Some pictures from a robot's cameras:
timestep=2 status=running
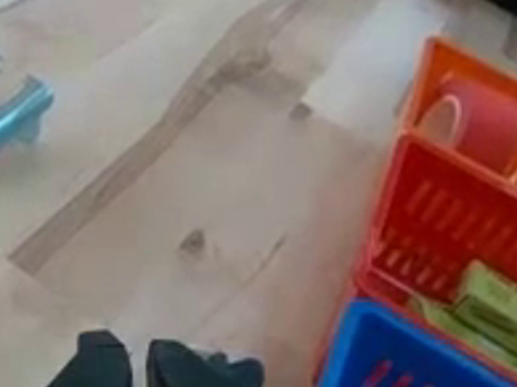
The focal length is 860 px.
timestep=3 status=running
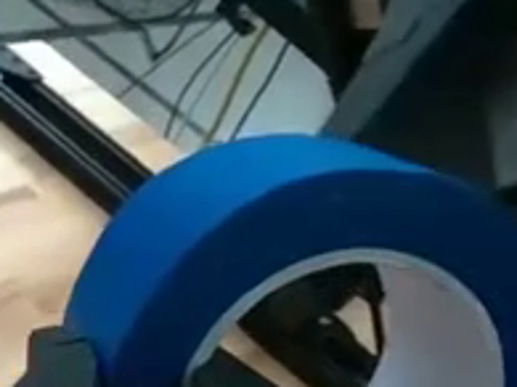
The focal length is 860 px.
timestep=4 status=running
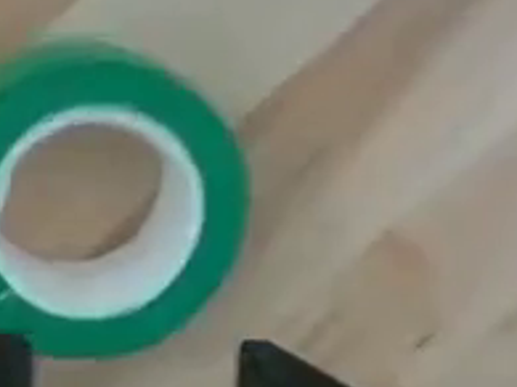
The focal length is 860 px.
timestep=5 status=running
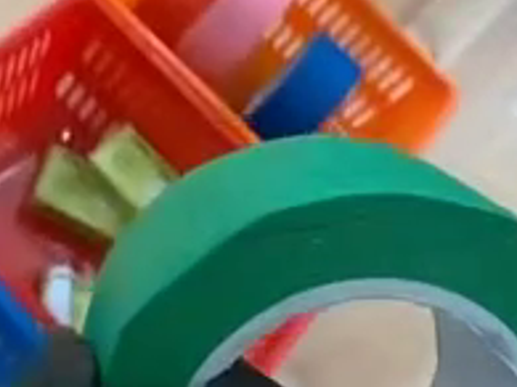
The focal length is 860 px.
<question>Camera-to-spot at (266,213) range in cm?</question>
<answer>about 9.3 cm</answer>
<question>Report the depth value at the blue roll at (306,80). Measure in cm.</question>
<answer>about 39.7 cm</answer>
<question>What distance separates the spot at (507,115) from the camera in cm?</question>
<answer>about 61.2 cm</answer>
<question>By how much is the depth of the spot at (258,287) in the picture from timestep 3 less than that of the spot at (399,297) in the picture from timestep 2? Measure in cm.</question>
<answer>28.6 cm</answer>
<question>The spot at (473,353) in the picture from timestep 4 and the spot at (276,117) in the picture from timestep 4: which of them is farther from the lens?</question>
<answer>the spot at (473,353) in the picture from timestep 4</answer>
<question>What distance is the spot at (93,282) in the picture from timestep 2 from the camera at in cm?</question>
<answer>about 31.4 cm</answer>
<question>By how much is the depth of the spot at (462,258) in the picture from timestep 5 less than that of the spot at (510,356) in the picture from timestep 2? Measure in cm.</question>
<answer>28.9 cm</answer>
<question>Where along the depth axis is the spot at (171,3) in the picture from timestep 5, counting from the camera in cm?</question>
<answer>about 39.7 cm</answer>
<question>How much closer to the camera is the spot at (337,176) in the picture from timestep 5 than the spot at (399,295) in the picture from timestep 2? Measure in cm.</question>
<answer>28.9 cm</answer>
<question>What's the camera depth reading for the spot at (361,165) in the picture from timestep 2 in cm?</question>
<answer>about 46.5 cm</answer>
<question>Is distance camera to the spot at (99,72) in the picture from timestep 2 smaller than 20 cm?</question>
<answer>no</answer>
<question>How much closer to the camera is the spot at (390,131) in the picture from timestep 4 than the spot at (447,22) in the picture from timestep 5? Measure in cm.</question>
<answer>39.5 cm</answer>
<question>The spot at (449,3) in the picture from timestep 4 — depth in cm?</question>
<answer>about 21.7 cm</answer>
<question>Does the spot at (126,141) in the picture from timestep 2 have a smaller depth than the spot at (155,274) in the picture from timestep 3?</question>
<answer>no</answer>
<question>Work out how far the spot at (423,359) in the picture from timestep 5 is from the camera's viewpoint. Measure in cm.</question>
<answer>about 48.3 cm</answer>
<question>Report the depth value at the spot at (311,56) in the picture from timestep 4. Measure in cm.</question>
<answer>about 20.7 cm</answer>
